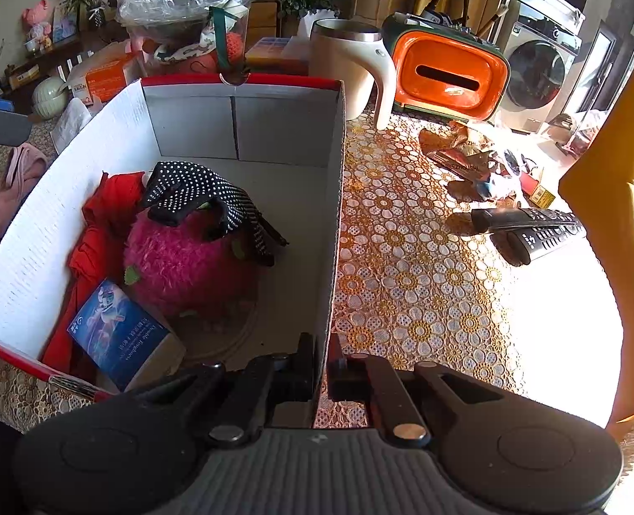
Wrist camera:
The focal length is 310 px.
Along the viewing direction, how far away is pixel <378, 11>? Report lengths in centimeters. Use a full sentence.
The camera is separated from pixel <378, 11> by 115.0 cm.
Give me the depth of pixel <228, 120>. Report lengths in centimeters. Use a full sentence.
Pixel <228, 120> appears at a camera distance of 27.7 cm.
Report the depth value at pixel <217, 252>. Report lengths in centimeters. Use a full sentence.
The range from the camera to pixel <217, 252> is 17.1 cm.
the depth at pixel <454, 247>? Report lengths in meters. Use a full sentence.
The range from the camera to pixel <454, 247> is 0.277 m.
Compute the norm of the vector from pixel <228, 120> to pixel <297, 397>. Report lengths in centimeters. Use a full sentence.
The distance separating pixel <228, 120> and pixel <297, 397> is roughly 27.3 cm.
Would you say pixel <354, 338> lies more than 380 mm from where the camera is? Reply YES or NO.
NO
